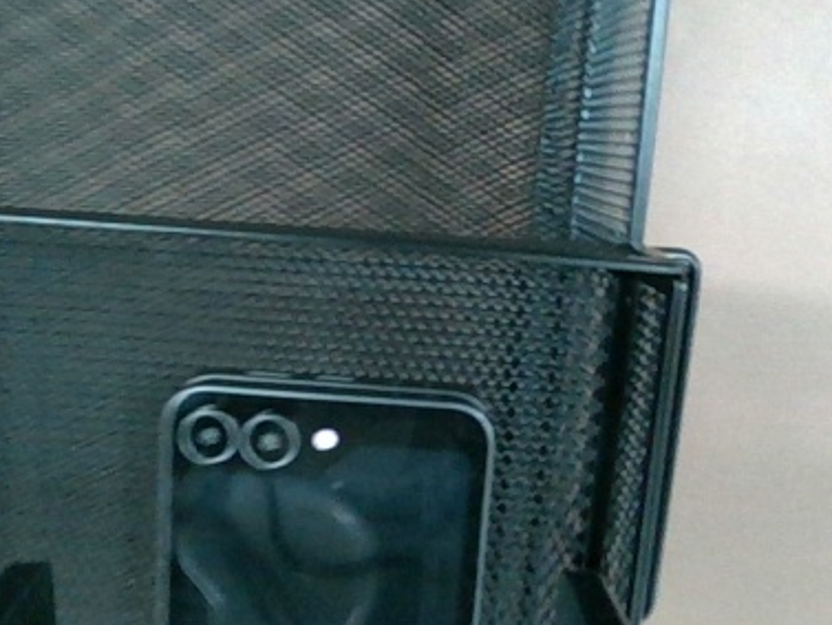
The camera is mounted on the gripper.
**Tell me how far into the scene the folded phone sits, measured from the camera.
1: 13 inches 2: 3 inches 3: 7 inches 4: 4 inches**
3: 7 inches

